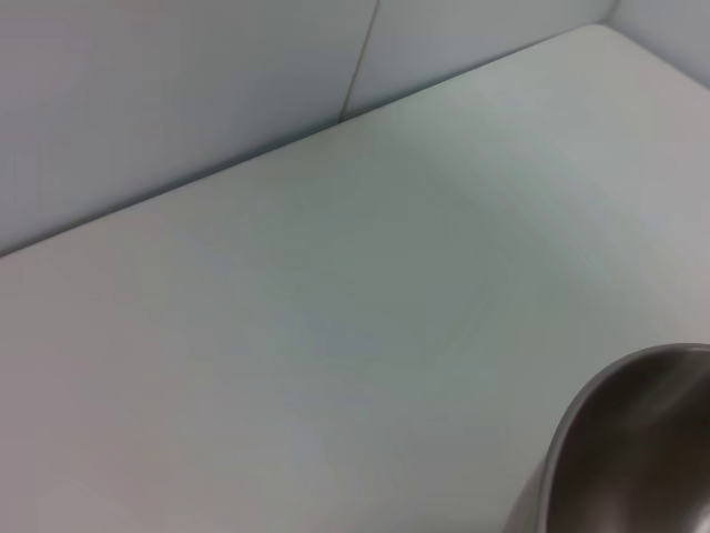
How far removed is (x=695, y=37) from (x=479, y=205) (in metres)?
0.414

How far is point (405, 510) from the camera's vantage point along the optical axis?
288 millimetres

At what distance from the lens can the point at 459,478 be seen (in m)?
0.305

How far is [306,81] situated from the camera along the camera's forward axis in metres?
0.415

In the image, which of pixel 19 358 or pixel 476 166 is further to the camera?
pixel 476 166

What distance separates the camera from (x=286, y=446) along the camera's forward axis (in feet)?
0.964

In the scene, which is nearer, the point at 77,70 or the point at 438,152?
the point at 77,70

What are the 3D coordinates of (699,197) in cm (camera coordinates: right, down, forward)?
(26.9, -5.5, 52.2)

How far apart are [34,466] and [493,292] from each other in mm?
249

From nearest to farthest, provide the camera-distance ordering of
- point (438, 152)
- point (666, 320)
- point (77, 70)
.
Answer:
point (77, 70), point (666, 320), point (438, 152)

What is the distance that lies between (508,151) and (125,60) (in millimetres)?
287

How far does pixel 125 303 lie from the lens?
321 millimetres

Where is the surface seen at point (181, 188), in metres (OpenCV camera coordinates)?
(-0.093, -0.046, 0.381)

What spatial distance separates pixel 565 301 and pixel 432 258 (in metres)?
0.083

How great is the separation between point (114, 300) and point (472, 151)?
27.3 cm

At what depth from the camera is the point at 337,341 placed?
0.339 metres

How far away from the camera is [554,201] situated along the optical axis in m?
0.466

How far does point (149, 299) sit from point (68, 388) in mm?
58

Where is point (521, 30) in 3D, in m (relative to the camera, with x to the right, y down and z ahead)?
(0.153, -0.210, 0.599)

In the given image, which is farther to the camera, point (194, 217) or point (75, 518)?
point (194, 217)

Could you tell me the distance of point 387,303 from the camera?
36.3cm

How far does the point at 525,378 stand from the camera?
1.162 ft

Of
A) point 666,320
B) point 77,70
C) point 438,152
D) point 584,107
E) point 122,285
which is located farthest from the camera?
point 584,107
